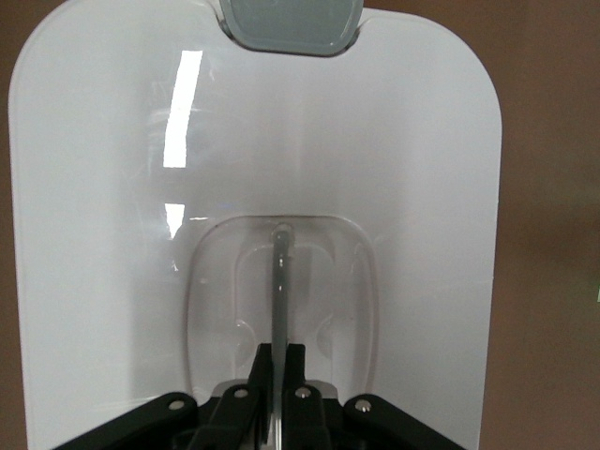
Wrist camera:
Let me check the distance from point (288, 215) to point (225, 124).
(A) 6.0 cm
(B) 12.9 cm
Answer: A
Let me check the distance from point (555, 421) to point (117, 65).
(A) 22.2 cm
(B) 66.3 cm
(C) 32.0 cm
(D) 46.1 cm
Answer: B
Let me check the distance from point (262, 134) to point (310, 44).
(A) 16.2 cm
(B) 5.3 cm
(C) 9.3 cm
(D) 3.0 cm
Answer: B
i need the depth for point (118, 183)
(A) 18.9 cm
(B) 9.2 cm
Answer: A
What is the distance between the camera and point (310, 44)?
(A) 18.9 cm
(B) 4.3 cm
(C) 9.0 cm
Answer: A
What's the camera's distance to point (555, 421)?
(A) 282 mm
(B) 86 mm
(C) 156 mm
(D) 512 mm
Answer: D
